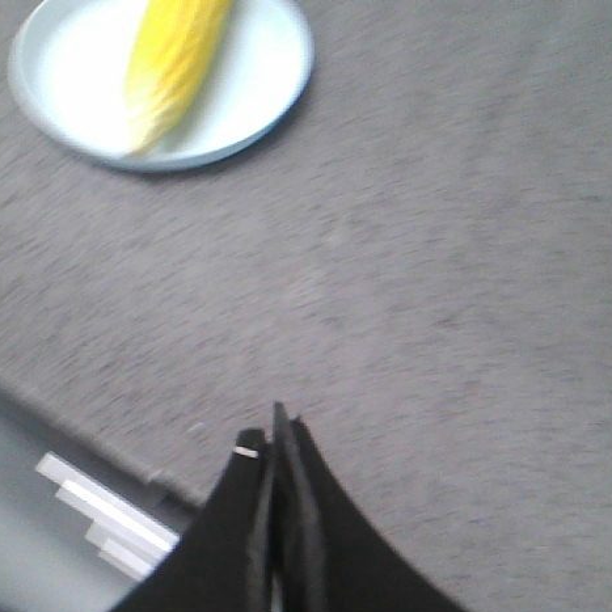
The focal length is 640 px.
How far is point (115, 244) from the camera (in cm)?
35.9
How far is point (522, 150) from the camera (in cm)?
41.8
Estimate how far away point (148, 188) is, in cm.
38.1
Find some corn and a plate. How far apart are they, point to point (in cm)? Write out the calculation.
Corn: pixel (180, 33), depth ≈ 38.0 cm
Plate: pixel (72, 46), depth ≈ 43.2 cm
Gap in the image plane ≈ 7.9 cm
Depth gap = 43.2 - 38.0 = 5.2 cm
Total distance = √(gap in the image plane² + depth gap²) = √(7.9² + 5.2²) = 9.5 cm
